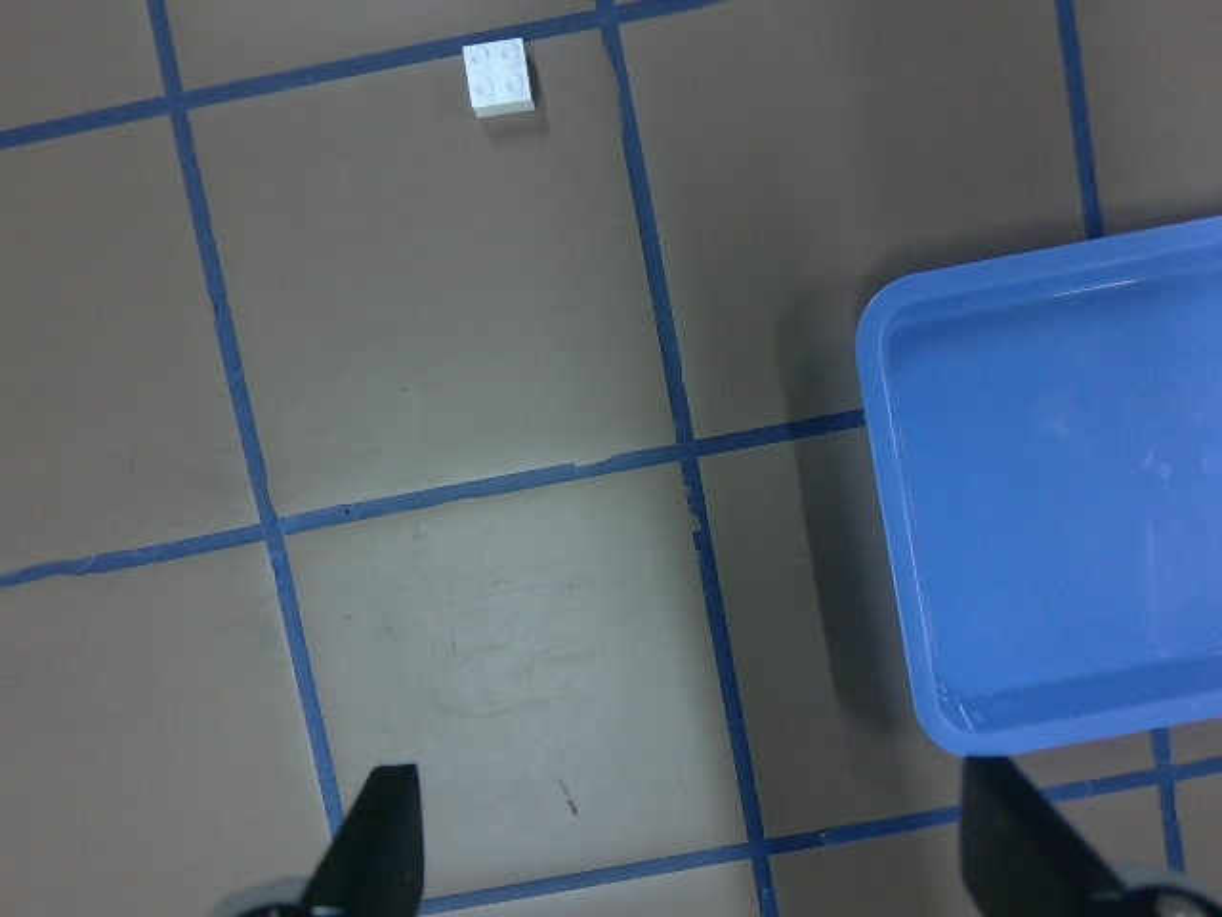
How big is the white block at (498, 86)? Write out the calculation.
True size ≈ 3.5 cm
Edge pixels: (492, 42), (503, 113)
Apparent size = √((503 − 492)² + (113 − 42)²) = 72 px
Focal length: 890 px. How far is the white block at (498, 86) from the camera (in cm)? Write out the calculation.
Distance = focal length × true size ÷ apparent size = 890 × 3.5 ÷ 72 = 43.3 cm
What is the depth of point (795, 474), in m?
0.495
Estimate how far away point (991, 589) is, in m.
0.500
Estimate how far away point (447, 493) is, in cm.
49.6
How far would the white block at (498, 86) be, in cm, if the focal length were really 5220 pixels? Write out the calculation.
Distance = focal length × true size ÷ apparent size = 5220 × 3.5 ÷ 72 = 253.8 cm
